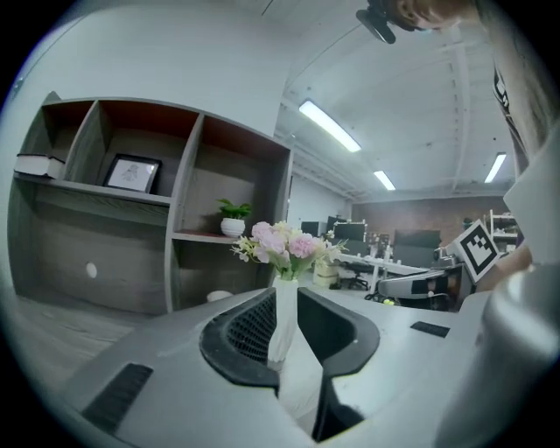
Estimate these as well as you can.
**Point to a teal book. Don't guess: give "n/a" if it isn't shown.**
n/a

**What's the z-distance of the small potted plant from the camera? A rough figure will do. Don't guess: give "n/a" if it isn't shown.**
32 cm

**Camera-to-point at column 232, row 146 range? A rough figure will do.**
36 cm

